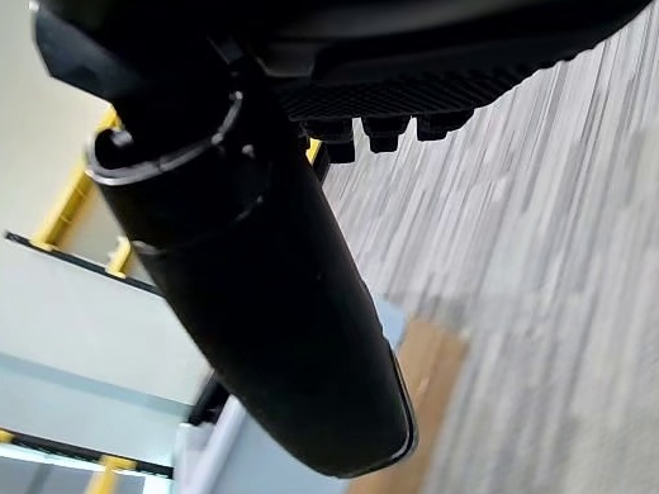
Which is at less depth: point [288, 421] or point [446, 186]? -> Point [288, 421]
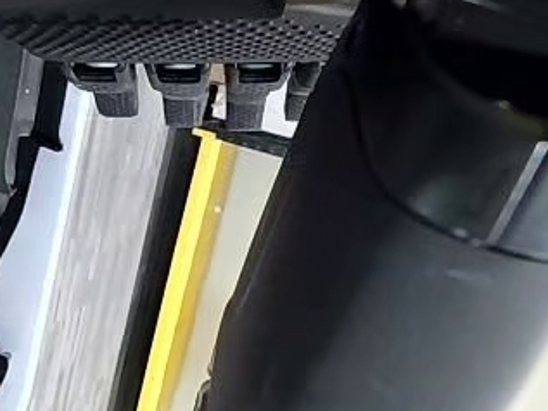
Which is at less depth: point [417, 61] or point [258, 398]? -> Point [417, 61]
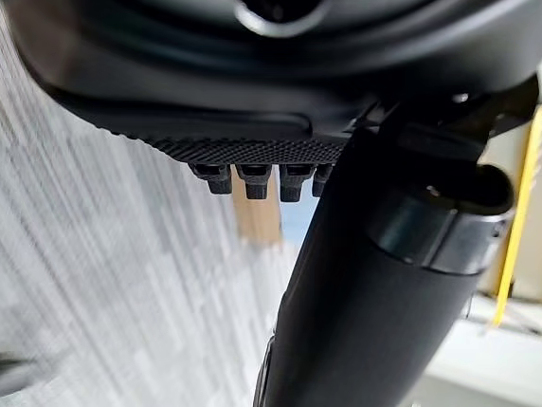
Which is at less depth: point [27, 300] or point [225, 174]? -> Point [225, 174]
